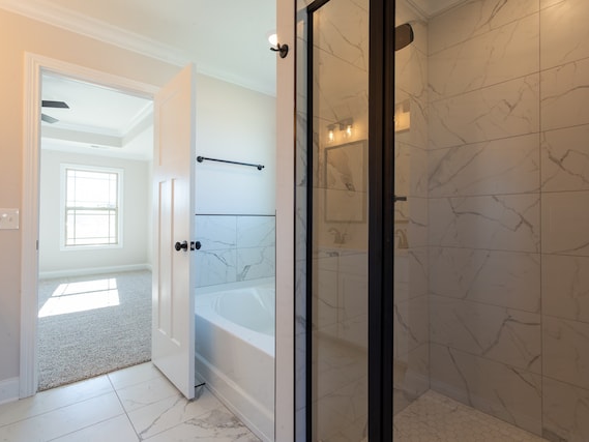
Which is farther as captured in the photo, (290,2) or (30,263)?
(30,263)

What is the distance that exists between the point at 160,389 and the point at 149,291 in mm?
2919

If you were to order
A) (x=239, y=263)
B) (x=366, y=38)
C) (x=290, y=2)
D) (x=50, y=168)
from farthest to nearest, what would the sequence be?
(x=50, y=168)
(x=239, y=263)
(x=290, y=2)
(x=366, y=38)

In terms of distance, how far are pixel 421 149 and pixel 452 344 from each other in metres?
1.19

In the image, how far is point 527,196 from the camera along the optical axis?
1542mm

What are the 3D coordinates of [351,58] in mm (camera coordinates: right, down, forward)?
(225, -638, 1211)

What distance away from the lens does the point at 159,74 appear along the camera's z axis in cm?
245

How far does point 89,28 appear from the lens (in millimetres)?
2140

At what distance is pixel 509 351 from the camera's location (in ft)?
5.27

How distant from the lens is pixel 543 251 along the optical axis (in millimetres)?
1491

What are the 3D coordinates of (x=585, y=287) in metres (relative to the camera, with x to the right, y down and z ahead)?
(1.33, 0.30, 1.36)

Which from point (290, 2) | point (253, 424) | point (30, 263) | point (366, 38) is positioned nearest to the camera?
point (366, 38)

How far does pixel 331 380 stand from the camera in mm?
1272

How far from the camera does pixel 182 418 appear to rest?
1.76m

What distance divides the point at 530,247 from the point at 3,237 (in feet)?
9.77

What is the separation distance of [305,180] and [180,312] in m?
1.29

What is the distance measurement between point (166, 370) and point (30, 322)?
2.84ft

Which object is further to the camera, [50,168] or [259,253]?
[50,168]

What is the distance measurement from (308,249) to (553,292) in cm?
124

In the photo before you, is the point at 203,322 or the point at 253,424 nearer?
the point at 253,424

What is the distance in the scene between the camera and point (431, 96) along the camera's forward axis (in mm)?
1879

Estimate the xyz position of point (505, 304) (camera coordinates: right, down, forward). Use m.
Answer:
(1.14, 0.45, 1.62)

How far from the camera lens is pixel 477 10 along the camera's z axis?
1.71 meters
